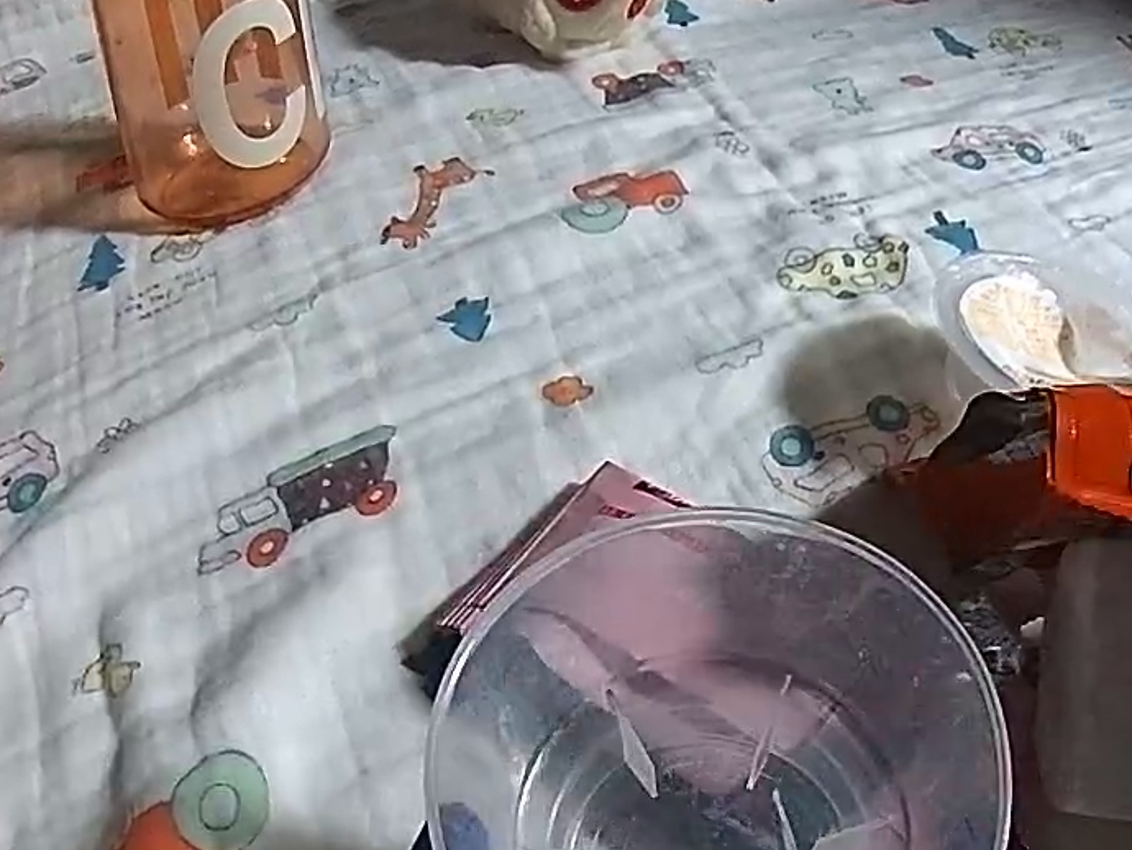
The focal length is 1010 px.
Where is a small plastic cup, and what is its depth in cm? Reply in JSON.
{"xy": [717, 791], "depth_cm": 13.3}
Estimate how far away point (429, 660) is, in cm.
21.6
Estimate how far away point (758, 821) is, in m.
0.133
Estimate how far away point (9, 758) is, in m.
0.188
